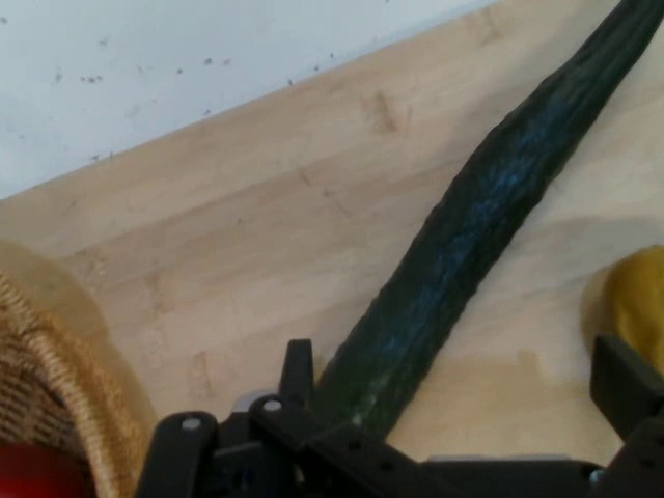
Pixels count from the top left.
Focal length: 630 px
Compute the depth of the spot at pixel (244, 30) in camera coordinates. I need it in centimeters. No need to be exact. 34 centimeters.
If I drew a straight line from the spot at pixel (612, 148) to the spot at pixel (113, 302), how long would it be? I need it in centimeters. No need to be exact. 26 centimeters.
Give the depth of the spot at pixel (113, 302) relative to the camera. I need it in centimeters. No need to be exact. 33 centimeters.
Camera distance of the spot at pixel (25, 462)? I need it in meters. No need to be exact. 0.28 meters.
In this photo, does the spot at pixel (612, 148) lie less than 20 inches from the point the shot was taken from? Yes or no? Yes.
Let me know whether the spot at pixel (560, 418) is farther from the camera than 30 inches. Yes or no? No.
